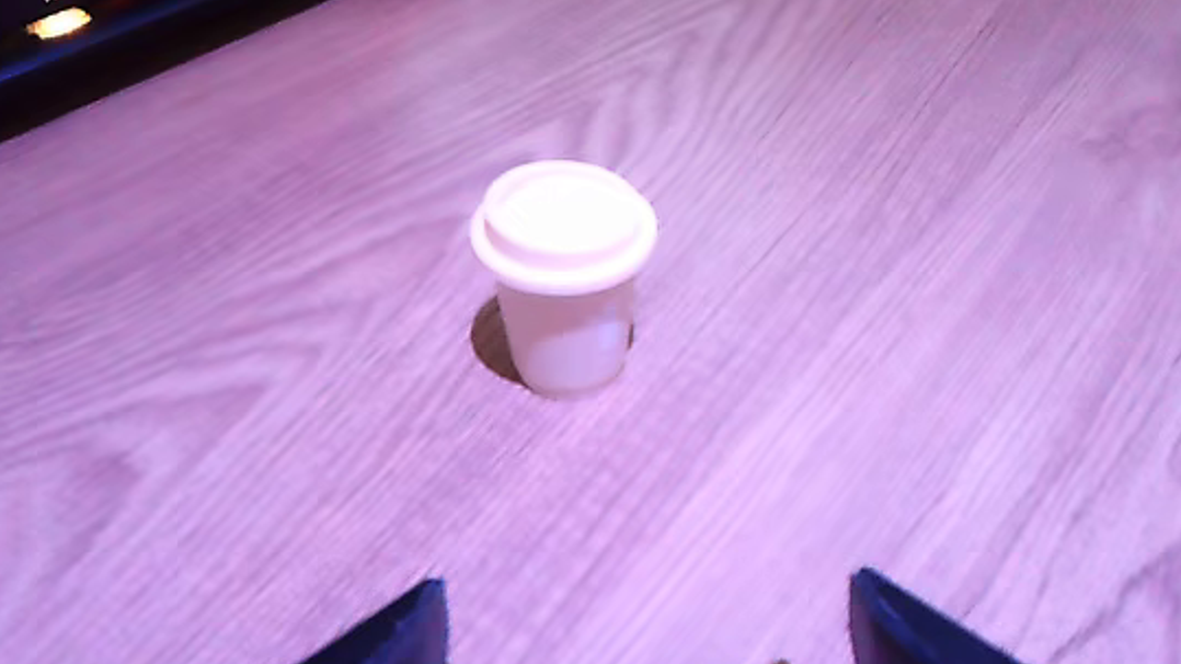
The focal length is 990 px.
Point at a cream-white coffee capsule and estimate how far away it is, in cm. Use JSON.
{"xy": [566, 279], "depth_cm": 18.4}
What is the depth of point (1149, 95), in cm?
30.0
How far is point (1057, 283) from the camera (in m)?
0.238
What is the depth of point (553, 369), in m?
0.205
